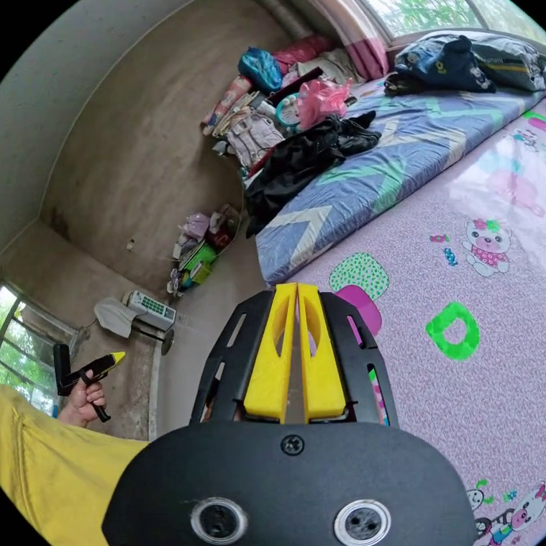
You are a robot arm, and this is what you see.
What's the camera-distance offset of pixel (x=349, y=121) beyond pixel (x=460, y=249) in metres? by 0.333m
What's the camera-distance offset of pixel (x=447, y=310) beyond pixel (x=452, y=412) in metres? by 0.069m
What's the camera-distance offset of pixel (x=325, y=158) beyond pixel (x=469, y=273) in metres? by 0.339m
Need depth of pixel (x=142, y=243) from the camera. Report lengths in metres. I'd say 2.401m.
